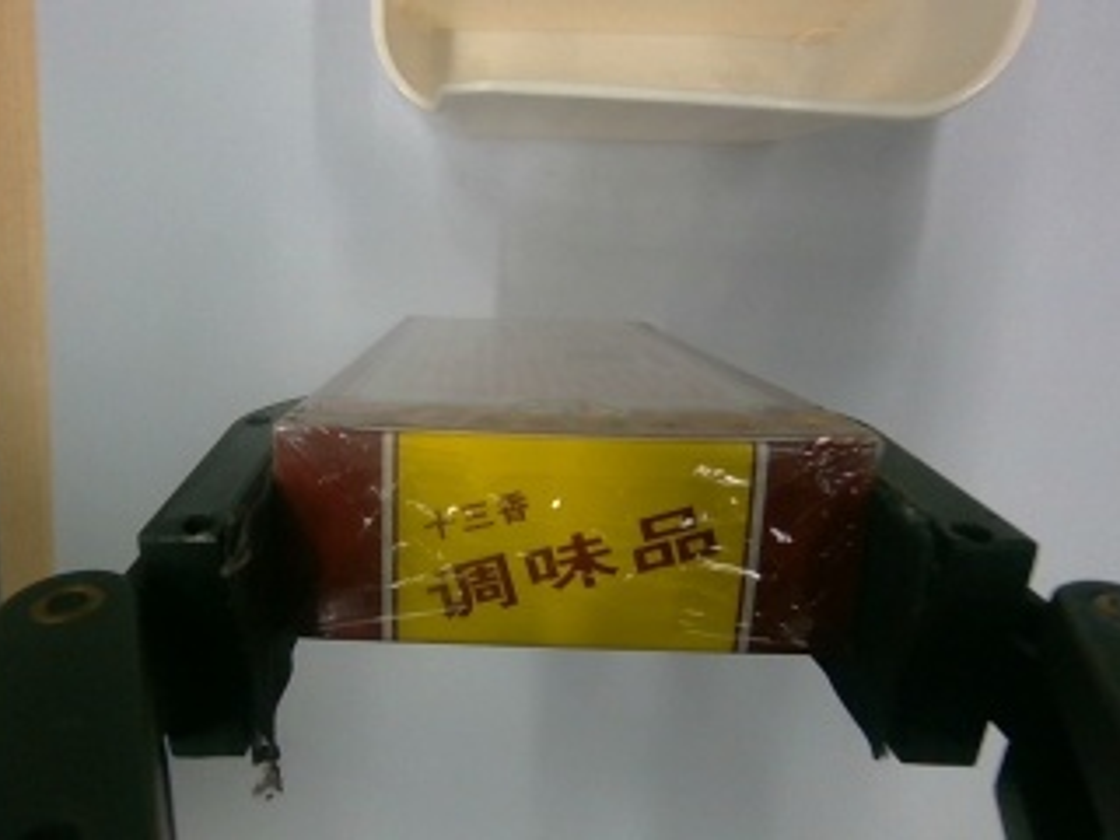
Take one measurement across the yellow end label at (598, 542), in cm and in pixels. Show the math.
True size ≈ 3.3 cm
Endpoints: (390, 535), (747, 548)
Size in the image = sqrt((747 - 390)^2 + (548 - 535)^2) = 357 px
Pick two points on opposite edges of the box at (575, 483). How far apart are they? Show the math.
True size ≈ 5.6 cm
Endpoints: (273, 472), (867, 495)
Size in the image = sqrt((867 - 273)^2 + (495 - 472)^2) = 594 px
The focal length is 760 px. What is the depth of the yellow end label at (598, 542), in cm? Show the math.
Distance from the camera = focal length * true size / size in the image = 760 * 3.3 / 357 = 7.0 cm
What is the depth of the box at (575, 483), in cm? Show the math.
Distance from the camera = focal length * true size / size in the image = 760 * 5.6 / 594 = 7.2 cm
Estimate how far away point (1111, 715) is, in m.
0.053
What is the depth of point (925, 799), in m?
0.292
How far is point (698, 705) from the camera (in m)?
0.286
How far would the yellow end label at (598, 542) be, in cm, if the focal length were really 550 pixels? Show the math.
Distance from the camera = focal length * true size / size in the image = 550 * 3.3 / 357 = 5.1 cm
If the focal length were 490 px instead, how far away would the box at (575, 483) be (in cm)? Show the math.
Distance from the camera = focal length * true size / size in the image = 490 * 5.6 / 594 = 4.6 cm
